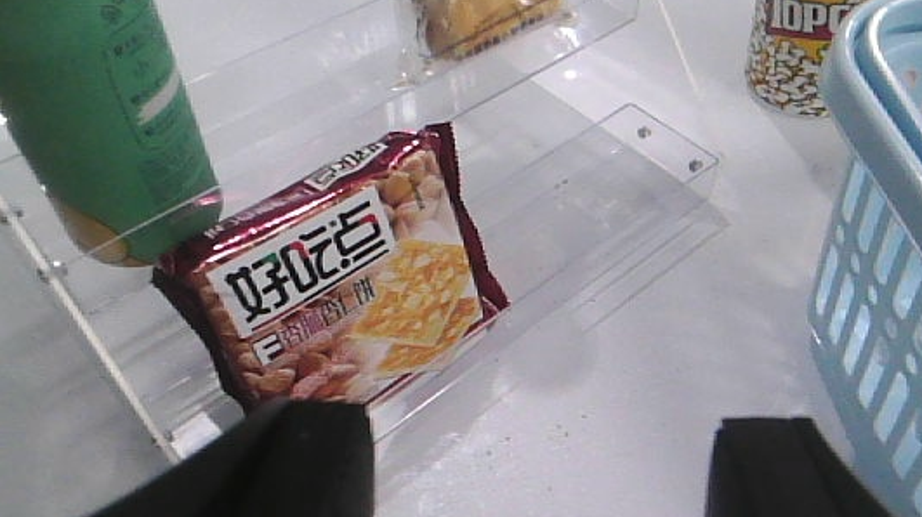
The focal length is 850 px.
Approaching the green bottle at 92,96 to sweep it apart from the cracker packet at 342,287: come at it from the left or right, in camera terms? Answer in JSON.

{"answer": "right"}

Would a person facing the camera see the green bottle at 92,96 to the left of the cracker packet at 342,287? Answer in JSON.

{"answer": "no"}

